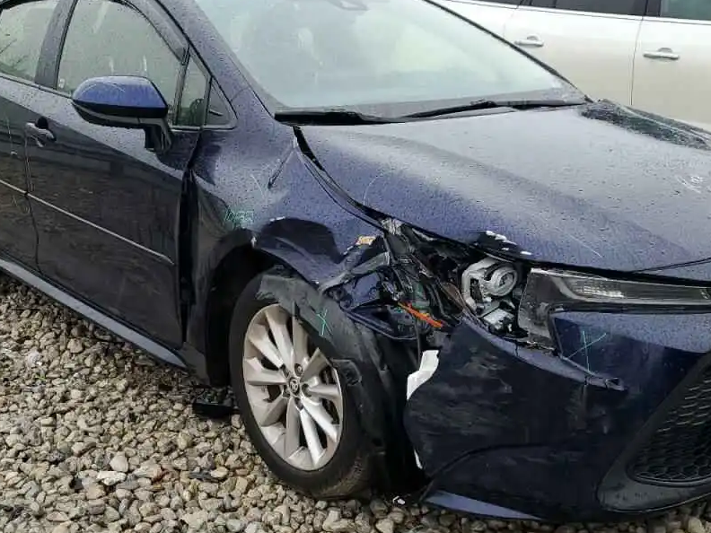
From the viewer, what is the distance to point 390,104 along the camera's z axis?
3174 millimetres

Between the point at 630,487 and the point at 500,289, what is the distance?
1.97 ft

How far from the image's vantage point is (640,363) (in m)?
2.20

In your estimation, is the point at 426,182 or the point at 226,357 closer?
the point at 426,182

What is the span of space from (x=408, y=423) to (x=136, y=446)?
4.25 feet

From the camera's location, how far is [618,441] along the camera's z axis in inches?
88.1

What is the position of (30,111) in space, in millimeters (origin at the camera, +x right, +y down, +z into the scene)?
(-1332, -634, 3880)

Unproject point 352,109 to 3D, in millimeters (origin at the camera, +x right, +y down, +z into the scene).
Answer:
(-10, -510, 3067)

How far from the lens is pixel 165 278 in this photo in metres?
3.20

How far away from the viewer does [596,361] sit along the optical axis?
2.21m

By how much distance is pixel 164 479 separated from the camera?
3.12 meters

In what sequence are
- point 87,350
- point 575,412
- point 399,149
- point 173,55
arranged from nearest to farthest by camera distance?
1. point 575,412
2. point 399,149
3. point 173,55
4. point 87,350

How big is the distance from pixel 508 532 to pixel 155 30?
6.92 ft

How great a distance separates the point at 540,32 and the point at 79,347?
3.84 meters

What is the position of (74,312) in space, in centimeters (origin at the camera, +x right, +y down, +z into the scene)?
(-116, 19, 387)

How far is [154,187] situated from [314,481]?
1.13 metres

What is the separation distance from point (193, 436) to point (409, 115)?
1.38m

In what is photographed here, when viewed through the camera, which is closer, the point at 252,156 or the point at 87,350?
the point at 252,156

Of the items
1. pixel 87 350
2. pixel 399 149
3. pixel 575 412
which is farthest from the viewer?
pixel 87 350

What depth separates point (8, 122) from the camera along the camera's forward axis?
4.04 metres

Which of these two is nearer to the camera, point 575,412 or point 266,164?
point 575,412

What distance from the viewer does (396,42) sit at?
3604mm

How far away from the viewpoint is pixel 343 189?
8.66ft
